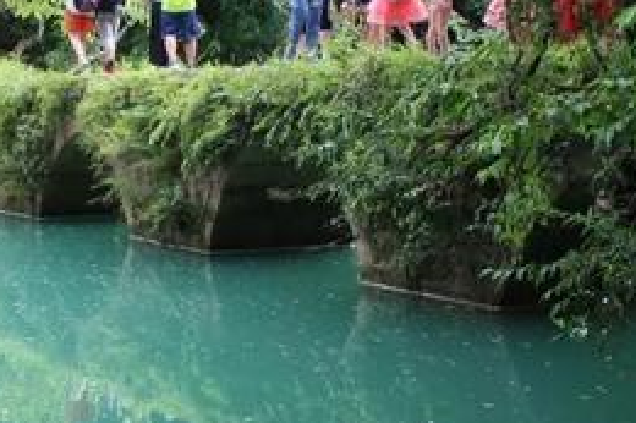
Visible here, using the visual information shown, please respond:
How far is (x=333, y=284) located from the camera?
12.2 meters

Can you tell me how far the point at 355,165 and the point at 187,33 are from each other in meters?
5.72

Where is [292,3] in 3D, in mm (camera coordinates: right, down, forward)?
(-217, -1749, 13646)

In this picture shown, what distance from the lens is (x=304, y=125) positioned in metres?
11.4

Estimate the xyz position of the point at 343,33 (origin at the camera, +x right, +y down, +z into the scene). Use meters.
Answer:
(0.18, -1.27, 11.57)

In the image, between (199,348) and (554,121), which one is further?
(199,348)

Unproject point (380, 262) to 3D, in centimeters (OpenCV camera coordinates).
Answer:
(44, 37, 1171)

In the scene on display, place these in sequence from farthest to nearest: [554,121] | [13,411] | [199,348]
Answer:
1. [199,348]
2. [13,411]
3. [554,121]

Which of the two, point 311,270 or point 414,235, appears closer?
point 414,235

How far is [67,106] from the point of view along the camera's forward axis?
16.1 m

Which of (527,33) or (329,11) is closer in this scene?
(527,33)

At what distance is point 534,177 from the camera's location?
5337 millimetres

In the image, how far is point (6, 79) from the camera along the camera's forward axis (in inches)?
692

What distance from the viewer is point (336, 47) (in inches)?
439

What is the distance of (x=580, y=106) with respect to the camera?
4536 millimetres

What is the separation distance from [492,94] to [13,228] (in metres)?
12.1

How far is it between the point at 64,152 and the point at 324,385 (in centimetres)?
848

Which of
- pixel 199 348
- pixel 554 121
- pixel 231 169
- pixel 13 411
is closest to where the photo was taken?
pixel 554 121

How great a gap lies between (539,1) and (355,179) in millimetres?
5775

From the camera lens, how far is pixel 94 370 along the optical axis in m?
9.51

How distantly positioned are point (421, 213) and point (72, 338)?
243 cm

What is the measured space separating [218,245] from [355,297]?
2536 mm

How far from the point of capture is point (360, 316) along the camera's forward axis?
1084 centimetres
